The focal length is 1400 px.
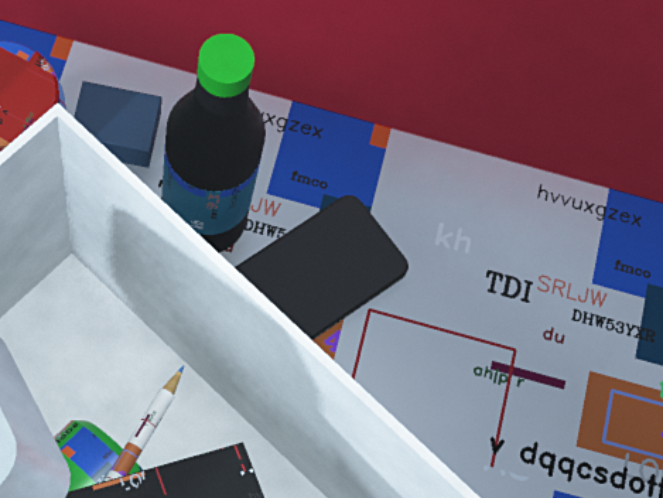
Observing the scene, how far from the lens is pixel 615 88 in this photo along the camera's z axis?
1.343 m

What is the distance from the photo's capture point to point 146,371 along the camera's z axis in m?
0.922

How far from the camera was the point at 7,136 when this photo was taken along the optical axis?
2.806 feet

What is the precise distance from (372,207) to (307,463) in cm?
20.1

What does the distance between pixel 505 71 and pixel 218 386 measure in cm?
57.4

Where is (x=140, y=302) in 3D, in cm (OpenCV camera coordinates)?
(-12.3, 3.4, 90.0)

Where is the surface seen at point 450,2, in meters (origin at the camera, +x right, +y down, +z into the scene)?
(0.107, -0.223, 1.272)

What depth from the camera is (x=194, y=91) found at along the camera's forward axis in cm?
79.4

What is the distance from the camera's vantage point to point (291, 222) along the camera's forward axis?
3.202 ft

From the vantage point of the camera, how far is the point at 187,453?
0.907 m

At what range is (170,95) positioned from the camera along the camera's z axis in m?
0.997

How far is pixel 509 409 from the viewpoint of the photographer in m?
0.952

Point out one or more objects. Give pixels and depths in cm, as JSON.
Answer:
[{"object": "bottle", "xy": [215, 145], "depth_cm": 81.0}, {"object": "block", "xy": [120, 120], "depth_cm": 95.3}]
